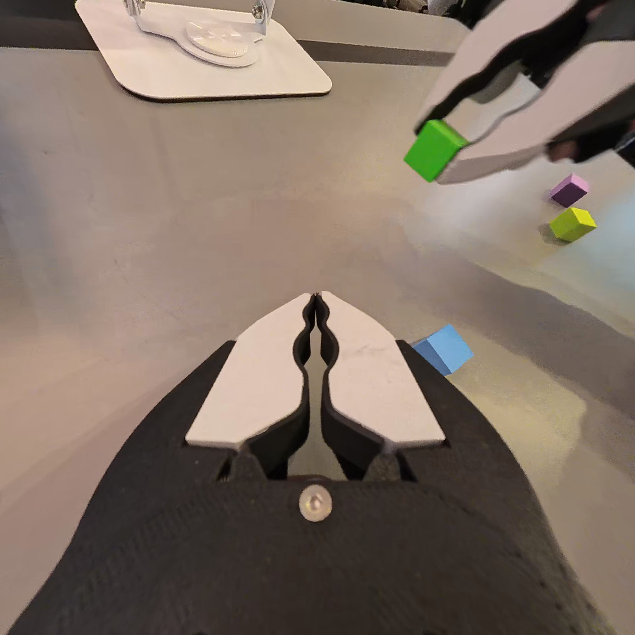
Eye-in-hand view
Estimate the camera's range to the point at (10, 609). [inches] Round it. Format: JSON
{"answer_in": 4}
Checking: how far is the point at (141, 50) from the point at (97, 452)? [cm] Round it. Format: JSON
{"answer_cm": 35}
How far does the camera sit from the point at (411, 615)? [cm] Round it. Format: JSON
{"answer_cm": 4}
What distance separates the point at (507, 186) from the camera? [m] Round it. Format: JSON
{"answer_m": 0.33}
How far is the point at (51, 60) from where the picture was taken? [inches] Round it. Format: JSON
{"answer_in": 9}
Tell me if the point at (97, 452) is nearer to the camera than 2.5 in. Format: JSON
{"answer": false}
